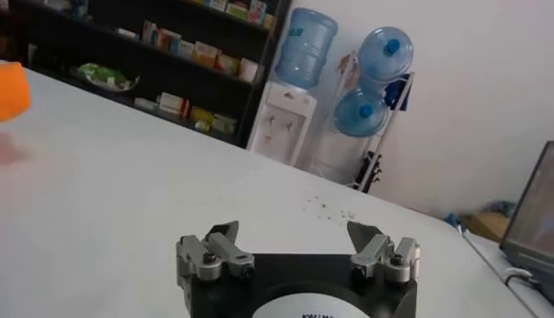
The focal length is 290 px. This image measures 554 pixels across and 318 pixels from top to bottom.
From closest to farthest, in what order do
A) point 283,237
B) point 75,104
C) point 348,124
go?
1. point 283,237
2. point 75,104
3. point 348,124

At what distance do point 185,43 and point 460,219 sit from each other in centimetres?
215.1

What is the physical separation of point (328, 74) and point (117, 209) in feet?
5.438

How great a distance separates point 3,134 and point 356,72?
1461 mm

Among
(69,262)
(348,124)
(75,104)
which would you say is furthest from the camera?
(348,124)

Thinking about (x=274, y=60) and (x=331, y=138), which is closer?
(x=274, y=60)

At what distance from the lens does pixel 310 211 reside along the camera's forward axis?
516 millimetres

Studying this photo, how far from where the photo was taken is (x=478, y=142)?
185.1 cm

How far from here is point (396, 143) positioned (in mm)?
1904

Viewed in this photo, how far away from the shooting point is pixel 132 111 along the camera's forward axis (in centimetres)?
68.4

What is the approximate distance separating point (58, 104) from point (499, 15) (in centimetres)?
211.2

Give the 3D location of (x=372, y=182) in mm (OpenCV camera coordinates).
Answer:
(647, 145, 2009)

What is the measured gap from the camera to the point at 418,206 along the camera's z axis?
80.02 inches

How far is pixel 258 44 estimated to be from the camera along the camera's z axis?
1.790 metres

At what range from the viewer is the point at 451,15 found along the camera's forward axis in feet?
5.380

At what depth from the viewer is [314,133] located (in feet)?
6.340

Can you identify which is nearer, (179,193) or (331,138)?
(179,193)

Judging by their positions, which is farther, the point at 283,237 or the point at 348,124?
the point at 348,124

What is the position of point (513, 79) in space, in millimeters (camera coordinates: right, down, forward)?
(1409, -497, 1715)

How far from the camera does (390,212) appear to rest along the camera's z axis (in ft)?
2.098

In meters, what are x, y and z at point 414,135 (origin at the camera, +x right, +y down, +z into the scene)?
(0.880, -0.177, 1.879)

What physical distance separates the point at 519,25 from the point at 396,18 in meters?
0.689

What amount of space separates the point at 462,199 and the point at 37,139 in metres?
2.278
